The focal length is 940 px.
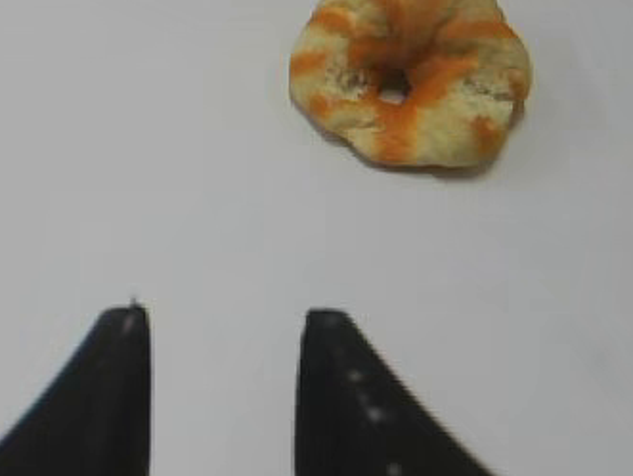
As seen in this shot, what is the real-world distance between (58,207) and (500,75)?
188mm

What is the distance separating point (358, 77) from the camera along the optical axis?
401 millimetres

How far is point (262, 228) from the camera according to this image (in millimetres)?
378

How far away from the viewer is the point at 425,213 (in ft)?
1.293

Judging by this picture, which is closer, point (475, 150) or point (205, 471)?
point (205, 471)

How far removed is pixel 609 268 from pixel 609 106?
8.9 cm

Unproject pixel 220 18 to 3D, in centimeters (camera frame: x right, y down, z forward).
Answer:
(-4.5, -10.5, 44.0)

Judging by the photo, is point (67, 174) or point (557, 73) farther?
point (557, 73)

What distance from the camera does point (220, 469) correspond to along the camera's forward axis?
0.327 m

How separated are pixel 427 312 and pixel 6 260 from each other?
16.2cm

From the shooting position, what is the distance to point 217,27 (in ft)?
1.433

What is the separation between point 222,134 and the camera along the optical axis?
40.1 centimetres

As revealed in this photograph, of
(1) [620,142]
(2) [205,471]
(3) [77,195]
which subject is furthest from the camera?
(1) [620,142]

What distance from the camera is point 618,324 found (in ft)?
1.255

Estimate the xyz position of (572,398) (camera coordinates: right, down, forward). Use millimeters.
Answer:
(91, 56, 364)

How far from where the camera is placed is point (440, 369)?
1.179 feet

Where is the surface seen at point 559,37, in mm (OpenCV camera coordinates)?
(117, -98, 467)

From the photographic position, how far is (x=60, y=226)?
1.196 feet

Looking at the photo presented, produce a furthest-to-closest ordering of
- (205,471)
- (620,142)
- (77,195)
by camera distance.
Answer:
(620,142)
(77,195)
(205,471)

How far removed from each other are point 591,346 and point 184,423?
0.510 ft

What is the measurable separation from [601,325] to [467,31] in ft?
0.427

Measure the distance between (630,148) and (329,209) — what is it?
0.462 ft
